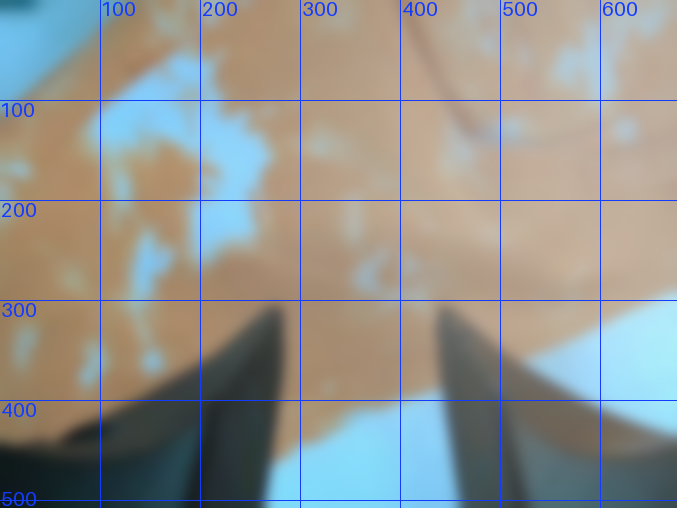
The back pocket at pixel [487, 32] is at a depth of 21 cm.
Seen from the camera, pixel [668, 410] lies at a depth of 23 cm.
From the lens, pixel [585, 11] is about 19 cm away.
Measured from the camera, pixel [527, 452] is 7 cm away.
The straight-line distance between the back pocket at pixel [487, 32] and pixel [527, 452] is 17 cm.
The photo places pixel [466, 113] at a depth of 21 cm.
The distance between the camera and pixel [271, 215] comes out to 26 cm.
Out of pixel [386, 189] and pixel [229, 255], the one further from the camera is pixel [229, 255].
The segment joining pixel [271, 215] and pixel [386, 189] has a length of 6 cm.
